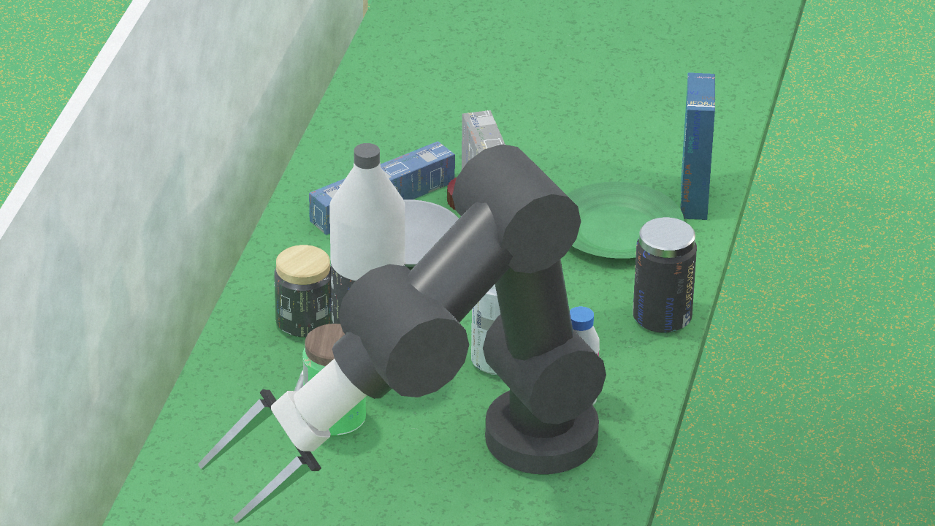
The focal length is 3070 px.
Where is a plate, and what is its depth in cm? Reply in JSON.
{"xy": [617, 216], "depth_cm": 395.9}
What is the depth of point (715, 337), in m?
5.01
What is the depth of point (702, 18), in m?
4.36
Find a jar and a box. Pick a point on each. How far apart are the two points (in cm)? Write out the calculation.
Jar: at (665, 275), depth ≈ 370.8 cm
Box: at (697, 145), depth ≈ 389.4 cm
Offset across the image ≈ 17.2 cm
Depth offset = 389.4 - 370.8 = 18.6 cm
Straight-line distance = √(offset across the image² + depth offset²) = √(17.2² + 18.6²) = 25.3 cm
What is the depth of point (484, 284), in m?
3.31
